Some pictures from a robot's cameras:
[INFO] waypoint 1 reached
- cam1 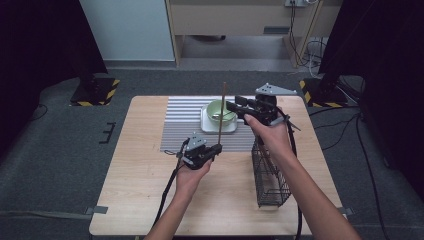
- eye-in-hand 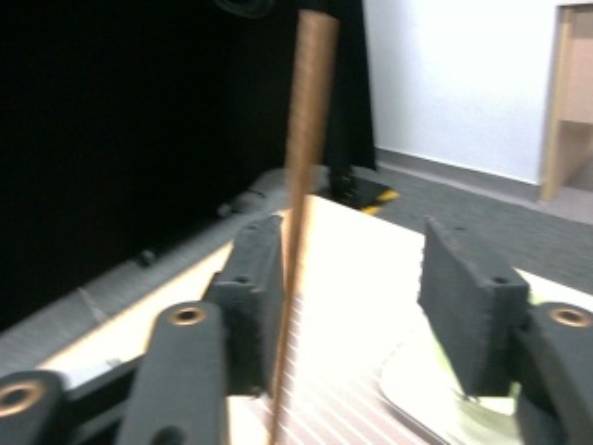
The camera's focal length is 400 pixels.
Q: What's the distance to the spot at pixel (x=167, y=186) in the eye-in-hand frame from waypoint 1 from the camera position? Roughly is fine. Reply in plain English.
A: The picture puts the spot at pixel (x=167, y=186) in the eye-in-hand frame from waypoint 1 at a depth of 153 cm.
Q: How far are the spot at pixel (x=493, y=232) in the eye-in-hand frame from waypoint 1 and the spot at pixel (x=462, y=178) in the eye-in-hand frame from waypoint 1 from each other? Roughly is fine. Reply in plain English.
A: Taking depth into account, the spot at pixel (x=493, y=232) in the eye-in-hand frame from waypoint 1 and the spot at pixel (x=462, y=178) in the eye-in-hand frame from waypoint 1 are 37 cm apart.
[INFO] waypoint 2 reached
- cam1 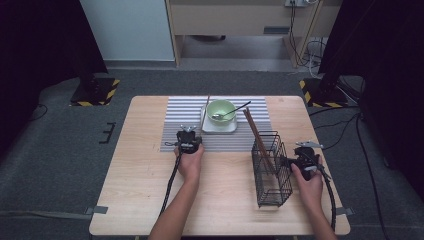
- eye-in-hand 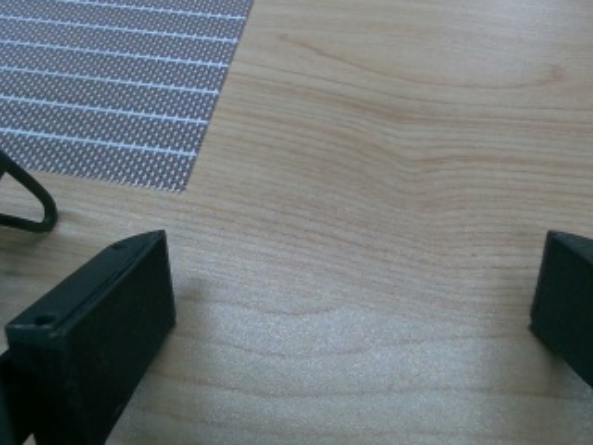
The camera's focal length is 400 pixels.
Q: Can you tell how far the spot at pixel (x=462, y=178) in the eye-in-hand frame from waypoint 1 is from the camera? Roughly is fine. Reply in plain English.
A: Measured from the camera, the spot at pixel (x=462, y=178) in the eye-in-hand frame from waypoint 1 is 168 cm away.
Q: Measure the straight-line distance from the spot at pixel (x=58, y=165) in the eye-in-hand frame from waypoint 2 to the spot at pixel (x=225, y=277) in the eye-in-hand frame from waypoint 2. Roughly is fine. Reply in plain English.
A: Measured point to point, the spot at pixel (x=58, y=165) in the eye-in-hand frame from waypoint 2 and the spot at pixel (x=225, y=277) in the eye-in-hand frame from waypoint 2 are 6 cm apart.
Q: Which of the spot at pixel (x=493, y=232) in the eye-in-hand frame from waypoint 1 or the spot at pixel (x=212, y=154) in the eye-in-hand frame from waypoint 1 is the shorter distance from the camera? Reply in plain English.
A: Looking at the spot at pixel (x=493, y=232) in the eye-in-hand frame from waypoint 1 and the spot at pixel (x=212, y=154) in the eye-in-hand frame from waypoint 1, the camera sits closer to the spot at pixel (x=493, y=232) in the eye-in-hand frame from waypoint 1.
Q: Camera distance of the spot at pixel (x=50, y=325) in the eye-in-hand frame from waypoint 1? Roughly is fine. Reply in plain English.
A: Judging by eye, the spot at pixel (x=50, y=325) in the eye-in-hand frame from waypoint 1 is 150 cm from the camera.
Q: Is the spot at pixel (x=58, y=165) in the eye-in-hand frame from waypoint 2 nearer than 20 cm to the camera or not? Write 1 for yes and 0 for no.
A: 1
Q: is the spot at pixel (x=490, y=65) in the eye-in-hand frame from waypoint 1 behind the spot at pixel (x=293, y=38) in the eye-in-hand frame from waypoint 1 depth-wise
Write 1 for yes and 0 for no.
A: 0
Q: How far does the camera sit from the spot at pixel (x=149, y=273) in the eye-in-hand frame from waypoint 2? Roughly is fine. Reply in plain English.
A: From the lens, the spot at pixel (x=149, y=273) in the eye-in-hand frame from waypoint 2 is about 8 cm away.
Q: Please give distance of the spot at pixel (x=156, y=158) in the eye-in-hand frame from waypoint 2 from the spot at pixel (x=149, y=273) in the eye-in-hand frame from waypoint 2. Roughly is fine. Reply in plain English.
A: Straight-line distance, the spot at pixel (x=156, y=158) in the eye-in-hand frame from waypoint 2 to the spot at pixel (x=149, y=273) in the eye-in-hand frame from waypoint 2: 6 cm.
